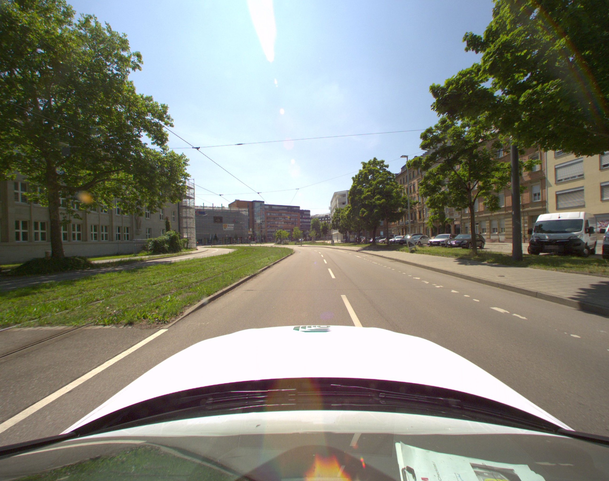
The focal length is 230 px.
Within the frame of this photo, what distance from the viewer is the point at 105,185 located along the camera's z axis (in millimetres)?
21024

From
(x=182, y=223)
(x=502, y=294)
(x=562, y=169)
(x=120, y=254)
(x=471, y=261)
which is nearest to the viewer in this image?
(x=502, y=294)

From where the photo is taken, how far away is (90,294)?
681 cm

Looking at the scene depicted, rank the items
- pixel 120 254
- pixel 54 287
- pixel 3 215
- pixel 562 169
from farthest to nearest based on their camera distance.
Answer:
1. pixel 120 254
2. pixel 562 169
3. pixel 3 215
4. pixel 54 287

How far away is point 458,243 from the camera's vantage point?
20.0 metres

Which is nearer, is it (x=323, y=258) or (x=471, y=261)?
(x=471, y=261)

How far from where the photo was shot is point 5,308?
18.5 ft

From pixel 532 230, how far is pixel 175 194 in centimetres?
2683

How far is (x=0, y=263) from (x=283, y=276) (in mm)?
14744

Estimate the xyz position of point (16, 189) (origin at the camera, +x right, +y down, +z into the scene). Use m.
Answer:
(-25.95, -4.33, 20.20)

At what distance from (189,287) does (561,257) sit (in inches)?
655

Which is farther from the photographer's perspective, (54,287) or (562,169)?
(562,169)

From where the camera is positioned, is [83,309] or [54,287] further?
[54,287]

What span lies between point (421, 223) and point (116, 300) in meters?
56.9

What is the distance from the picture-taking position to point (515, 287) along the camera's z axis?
6.57 m

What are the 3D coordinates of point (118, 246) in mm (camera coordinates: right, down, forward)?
(-25277, 913, 30238)

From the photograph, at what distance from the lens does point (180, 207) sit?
4372cm

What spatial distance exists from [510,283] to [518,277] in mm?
1115

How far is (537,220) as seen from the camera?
530 inches

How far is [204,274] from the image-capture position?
10.5 m

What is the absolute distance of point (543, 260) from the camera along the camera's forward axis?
414 inches

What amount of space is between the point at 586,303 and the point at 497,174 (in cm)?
1172

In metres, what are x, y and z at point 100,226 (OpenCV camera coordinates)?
(-25.79, -1.52, 28.20)
